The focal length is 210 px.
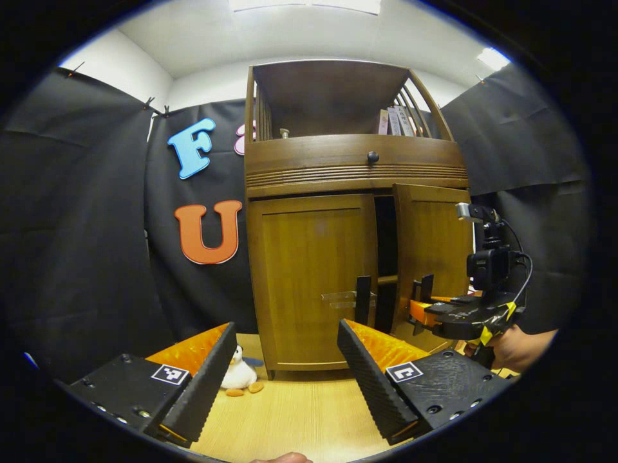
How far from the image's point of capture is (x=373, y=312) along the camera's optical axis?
1.401 feet

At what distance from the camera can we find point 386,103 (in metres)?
0.696

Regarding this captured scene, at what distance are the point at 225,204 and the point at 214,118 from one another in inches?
23.11

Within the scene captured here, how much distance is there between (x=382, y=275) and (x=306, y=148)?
365mm

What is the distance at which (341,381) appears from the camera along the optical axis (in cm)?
45.9

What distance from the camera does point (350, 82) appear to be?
58.3 cm

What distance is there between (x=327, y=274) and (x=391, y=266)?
0.149 meters

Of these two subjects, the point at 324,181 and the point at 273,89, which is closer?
the point at 324,181

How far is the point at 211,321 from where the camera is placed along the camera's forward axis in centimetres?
80.7

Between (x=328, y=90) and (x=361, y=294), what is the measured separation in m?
0.819

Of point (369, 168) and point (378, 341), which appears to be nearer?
point (378, 341)

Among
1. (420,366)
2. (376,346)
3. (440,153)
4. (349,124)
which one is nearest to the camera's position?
(420,366)

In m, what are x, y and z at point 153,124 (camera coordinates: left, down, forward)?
(0.838, -0.687, 0.739)

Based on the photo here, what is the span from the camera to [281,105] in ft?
2.340

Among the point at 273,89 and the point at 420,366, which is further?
the point at 273,89

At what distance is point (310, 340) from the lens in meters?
0.442

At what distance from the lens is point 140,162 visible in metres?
0.653

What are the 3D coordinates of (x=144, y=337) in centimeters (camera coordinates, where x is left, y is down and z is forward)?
(66.8, 50.8, 53.2)

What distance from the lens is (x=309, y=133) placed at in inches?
31.18

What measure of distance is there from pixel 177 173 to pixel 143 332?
836 millimetres

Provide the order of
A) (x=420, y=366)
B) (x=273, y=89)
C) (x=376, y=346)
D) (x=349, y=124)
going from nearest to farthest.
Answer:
1. (x=420, y=366)
2. (x=376, y=346)
3. (x=273, y=89)
4. (x=349, y=124)

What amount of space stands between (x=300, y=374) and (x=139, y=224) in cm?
90.7

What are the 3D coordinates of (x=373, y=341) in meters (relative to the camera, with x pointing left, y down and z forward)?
(-0.043, 0.080, 0.110)
